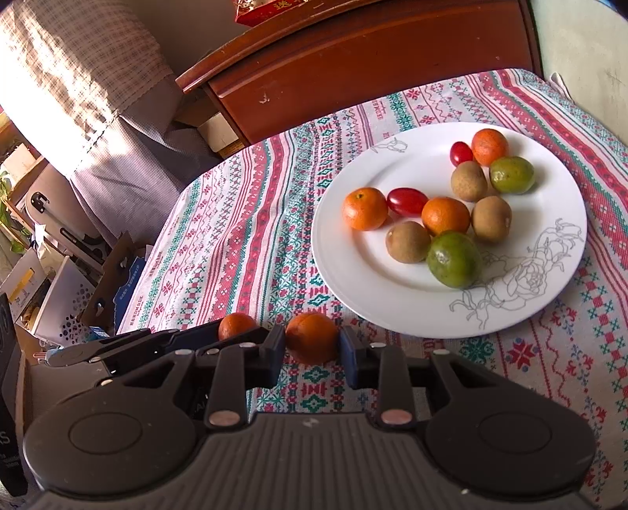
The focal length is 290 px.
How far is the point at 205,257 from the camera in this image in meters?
0.290

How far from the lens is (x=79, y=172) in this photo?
0.475 m

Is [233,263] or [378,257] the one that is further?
[233,263]

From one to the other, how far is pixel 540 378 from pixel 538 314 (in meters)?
0.036

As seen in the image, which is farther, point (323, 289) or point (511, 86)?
point (511, 86)

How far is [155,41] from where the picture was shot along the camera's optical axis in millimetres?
494

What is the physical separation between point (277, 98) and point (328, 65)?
0.084 metres

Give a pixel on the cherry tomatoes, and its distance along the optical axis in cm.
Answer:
[407,201], 18.8 cm

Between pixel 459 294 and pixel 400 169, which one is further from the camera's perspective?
pixel 400 169

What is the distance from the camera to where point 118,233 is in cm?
59.2

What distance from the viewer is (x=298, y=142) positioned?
35.2cm

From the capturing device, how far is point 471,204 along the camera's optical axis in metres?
0.175

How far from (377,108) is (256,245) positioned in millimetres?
220

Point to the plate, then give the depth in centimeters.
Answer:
(353, 274), 18.5 centimeters

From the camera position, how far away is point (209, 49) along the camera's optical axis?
612 millimetres

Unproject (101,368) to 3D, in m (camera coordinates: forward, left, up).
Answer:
(0.129, 0.120, -0.061)

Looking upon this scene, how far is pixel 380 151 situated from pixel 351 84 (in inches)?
5.47

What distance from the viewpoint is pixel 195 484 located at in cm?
3.6

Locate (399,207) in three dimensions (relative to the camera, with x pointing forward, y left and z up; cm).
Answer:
(19.2, -6.1, 3.8)
